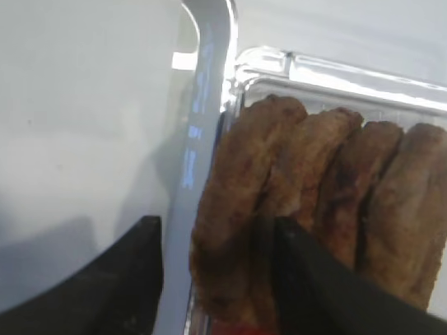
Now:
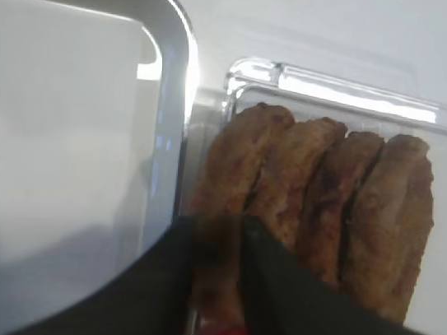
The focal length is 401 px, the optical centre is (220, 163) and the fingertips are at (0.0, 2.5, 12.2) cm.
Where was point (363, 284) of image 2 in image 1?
[381, 284]
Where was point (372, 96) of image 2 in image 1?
[391, 85]
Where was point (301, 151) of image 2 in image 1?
[314, 147]
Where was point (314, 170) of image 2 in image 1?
[328, 166]
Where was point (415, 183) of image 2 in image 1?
[436, 176]
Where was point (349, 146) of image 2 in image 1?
[365, 139]
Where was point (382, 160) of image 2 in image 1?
[401, 153]
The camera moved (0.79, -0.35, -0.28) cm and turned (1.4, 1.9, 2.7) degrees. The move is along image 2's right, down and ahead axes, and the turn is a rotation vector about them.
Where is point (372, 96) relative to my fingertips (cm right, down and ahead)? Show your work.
Same point in image 1: (391, 85)
Lens distortion: small
Without the rotation = (391, 85) rotated by (-1.4, -1.9, -2.7) degrees = (371, 89)
Disparity in y = 89 − 96 = -7 px, too small to triangulate
Estimated depth ≈ 21.6 cm
Right of the camera = (x − centre x) × depth ÷ focal length = (372 − 220) × 21.6 ÷ 401 = 8.2 cm
Down from the camera = (y − centre y) × depth ÷ focal length = (96 − 163) × 21.6 ÷ 401 = -3.6 cm
From the fingertips = (right, down, depth) − fingertips = (8.2, -3.6, 21.6) − (0.0, 2.5, 12.2) = (8.2, -6.1, 9.4) cm
Between the fingers? no
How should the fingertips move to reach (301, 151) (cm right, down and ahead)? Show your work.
Same point in image 1: (314, 147)
Lens distortion: small
Without the rotation = (314, 147) rotated by (-1.4, -1.9, -2.7) degrees = (299, 153)
Disparity in x = 299 − 301 = -2 px, too small to triangulate
Estimated depth ≈ 14.3 cm
Right of the camera = (x − centre x) × depth ÷ focal length = (301 − 220) × 14.3 ÷ 401 = 2.9 cm
Down from the camera = (y − centre y) × depth ÷ focal length = (151 − 163) × 14.3 ÷ 401 = -0.4 cm
From the fingertips = (right, down, depth) − fingertips = (2.9, -0.4, 14.3) − (0.0, 2.5, 12.2) = (2.9, -2.9, 2.1) cm
Between the fingers? no
